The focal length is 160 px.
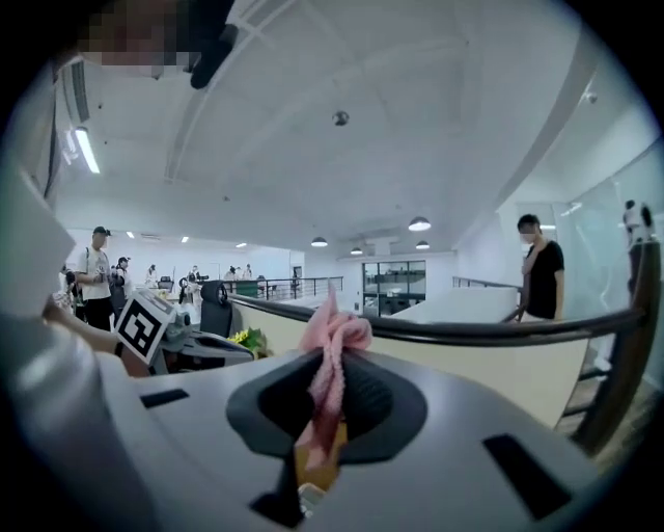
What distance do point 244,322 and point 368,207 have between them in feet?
14.59

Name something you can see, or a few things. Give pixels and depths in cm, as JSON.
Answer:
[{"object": "cloth", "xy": [334, 340], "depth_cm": 10.0}]

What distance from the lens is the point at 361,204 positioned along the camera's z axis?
168.74 inches

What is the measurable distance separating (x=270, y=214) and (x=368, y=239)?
393.8cm

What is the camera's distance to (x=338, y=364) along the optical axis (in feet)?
0.30

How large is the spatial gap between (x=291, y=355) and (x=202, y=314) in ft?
4.73

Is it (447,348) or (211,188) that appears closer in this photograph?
(447,348)

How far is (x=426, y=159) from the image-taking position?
251.1 cm

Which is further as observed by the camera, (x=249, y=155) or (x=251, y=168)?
(x=251, y=168)

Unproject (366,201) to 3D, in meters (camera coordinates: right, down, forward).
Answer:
(0.927, -1.914, 4.121)

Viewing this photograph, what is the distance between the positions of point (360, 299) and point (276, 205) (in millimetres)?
5536

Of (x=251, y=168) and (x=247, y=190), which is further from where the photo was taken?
(x=247, y=190)

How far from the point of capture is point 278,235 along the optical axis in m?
4.96

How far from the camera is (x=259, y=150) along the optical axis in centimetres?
238.8

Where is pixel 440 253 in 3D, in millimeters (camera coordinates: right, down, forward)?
(4325, -675, 5621)

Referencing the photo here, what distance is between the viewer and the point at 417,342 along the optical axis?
41.5cm

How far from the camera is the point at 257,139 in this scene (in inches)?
84.75

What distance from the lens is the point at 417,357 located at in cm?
40.6
